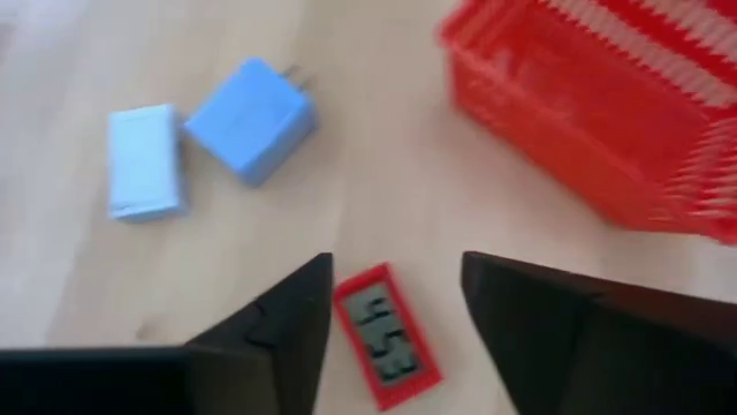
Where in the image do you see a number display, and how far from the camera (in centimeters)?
[386,334], 19.1 centimeters

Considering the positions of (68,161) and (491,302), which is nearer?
(491,302)

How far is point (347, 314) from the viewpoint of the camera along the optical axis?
195mm

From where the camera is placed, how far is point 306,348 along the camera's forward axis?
7.5 centimetres

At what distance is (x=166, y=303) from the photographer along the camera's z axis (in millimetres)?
199

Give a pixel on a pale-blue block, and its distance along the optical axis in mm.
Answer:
(250, 119), 195 mm

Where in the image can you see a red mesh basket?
(587, 115)

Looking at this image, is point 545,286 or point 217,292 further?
point 217,292

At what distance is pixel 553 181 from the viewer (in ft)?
0.700

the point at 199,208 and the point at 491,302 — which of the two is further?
the point at 199,208

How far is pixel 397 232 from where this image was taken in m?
0.207

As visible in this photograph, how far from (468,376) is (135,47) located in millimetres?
278

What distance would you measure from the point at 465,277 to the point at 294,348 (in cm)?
5.5

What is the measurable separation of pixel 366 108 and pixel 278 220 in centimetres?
8.5

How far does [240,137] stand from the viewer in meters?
0.193

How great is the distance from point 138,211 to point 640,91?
0.969ft

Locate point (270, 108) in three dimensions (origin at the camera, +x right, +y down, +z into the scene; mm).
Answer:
(-51, -51, 196)

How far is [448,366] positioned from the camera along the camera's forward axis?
19.0cm

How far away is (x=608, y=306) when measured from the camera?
6.2cm

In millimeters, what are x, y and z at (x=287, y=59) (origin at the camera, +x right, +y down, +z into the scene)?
(-50, -92, 235)
